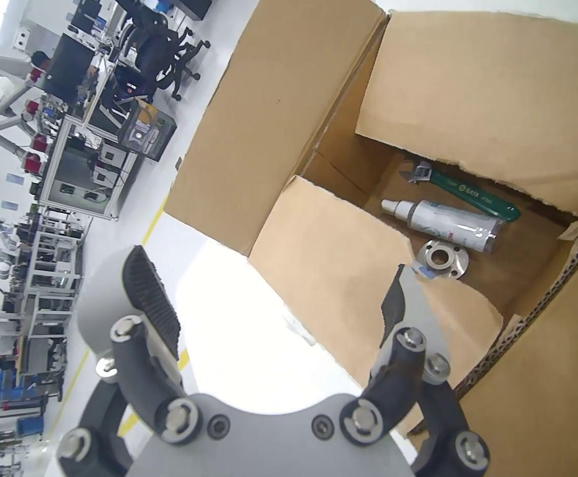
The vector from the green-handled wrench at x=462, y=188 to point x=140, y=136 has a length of 3.01 metres.
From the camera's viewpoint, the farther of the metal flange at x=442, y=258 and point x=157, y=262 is point x=157, y=262.
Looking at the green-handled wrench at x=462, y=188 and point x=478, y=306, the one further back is the green-handled wrench at x=462, y=188.
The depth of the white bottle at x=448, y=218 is 0.29 metres.
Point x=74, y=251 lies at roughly 4.27 metres from the camera.
